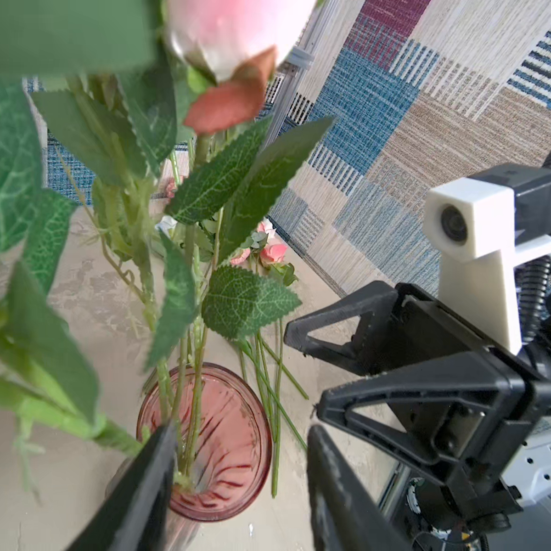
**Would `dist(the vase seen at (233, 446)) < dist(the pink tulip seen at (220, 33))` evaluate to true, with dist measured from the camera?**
no

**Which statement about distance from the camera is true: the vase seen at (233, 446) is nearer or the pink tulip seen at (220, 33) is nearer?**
the pink tulip is nearer

